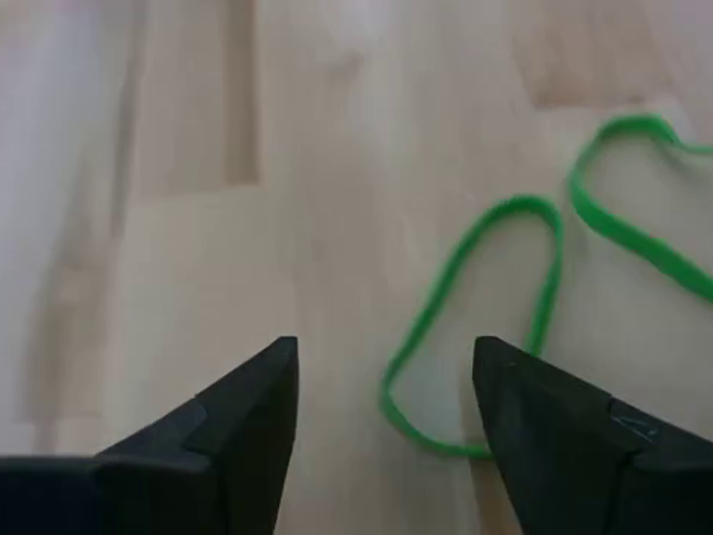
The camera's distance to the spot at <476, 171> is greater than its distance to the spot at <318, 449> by 3 centimetres.
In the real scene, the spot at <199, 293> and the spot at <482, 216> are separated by 8 centimetres, point to point.
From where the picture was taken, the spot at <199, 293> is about 13 centimetres away.
